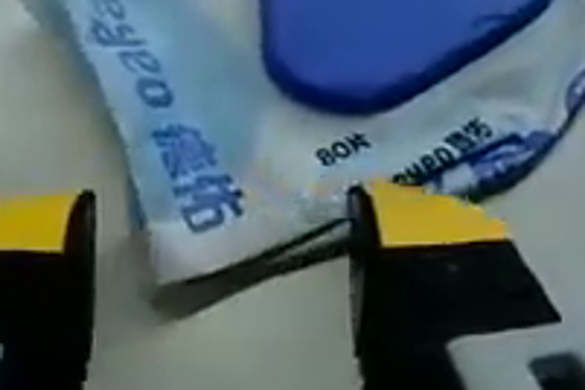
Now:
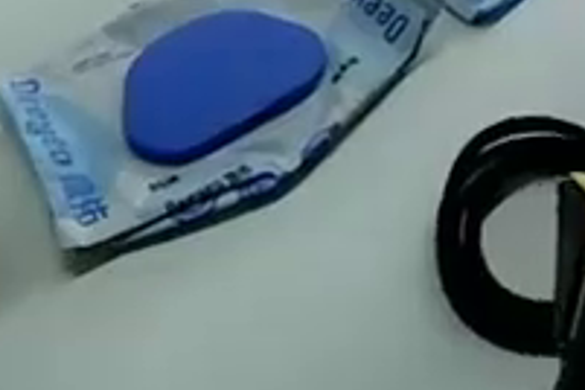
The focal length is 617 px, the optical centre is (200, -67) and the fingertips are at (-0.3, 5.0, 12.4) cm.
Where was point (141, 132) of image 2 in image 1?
[294, 54]
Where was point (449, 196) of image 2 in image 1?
out of view
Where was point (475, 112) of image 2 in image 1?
out of view
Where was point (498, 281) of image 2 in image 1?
out of view
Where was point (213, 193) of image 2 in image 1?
[435, 171]
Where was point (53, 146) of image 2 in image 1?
[141, 71]
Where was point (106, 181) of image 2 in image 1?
[237, 143]
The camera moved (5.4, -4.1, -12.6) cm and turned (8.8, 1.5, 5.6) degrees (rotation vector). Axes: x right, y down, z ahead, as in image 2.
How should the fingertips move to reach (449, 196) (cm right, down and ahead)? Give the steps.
Match in image 1: out of view, so can't triangulate
Depth by eye ≈ 22.9 cm
Right of the camera ≈ 10.5 cm
Down from the camera ≈ 11.1 cm
From the fingertips = (right, down, depth) - fingertips = (10.5, 11.1, 22.9) - (-0.3, 5.0, 12.4) = (10.8, 6.1, 10.5) cm
If I closed now, would that point be between the fingertips? no
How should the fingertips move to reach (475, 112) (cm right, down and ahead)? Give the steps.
Match in image 1: out of view, so can't triangulate
Depth by eye ≈ 27.4 cm
Right of the camera ≈ 13.6 cm
Down from the camera ≈ 8.8 cm
From the fingertips = (right, down, depth) - fingertips = (13.6, 8.8, 27.4) - (-0.3, 5.0, 12.4) = (13.9, 3.8, 15.0) cm
If I closed now, would that point be between the fingertips? no
